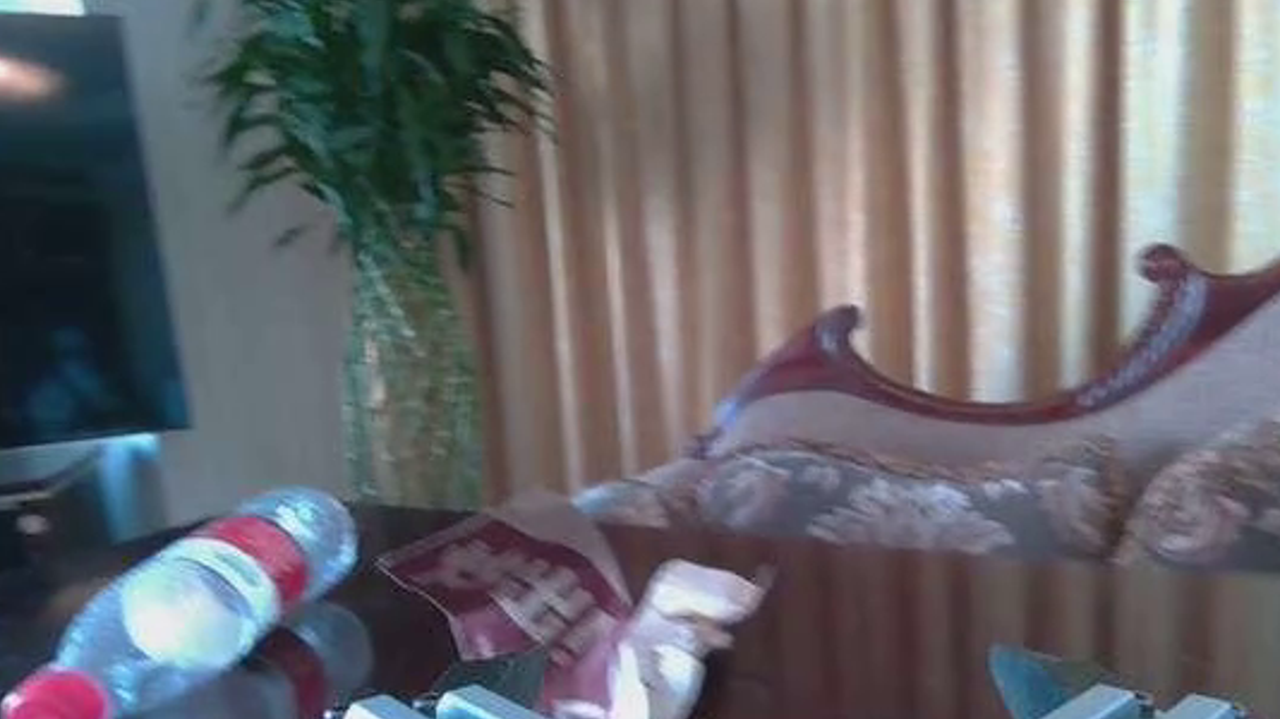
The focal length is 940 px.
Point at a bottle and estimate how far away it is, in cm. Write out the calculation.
Location: (185, 614)
Edges: (141, 566), (213, 677)
Size in the image = √((213 - 141)² + (677 - 566)²) = 132 px
Actual size ≈ 6.1 cm
Depth = focal length · actual size / size in the image = 940 · 6.1 / 132 = 43.4 cm
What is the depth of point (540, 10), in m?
2.577
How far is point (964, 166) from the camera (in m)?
2.163
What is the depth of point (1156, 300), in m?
1.551
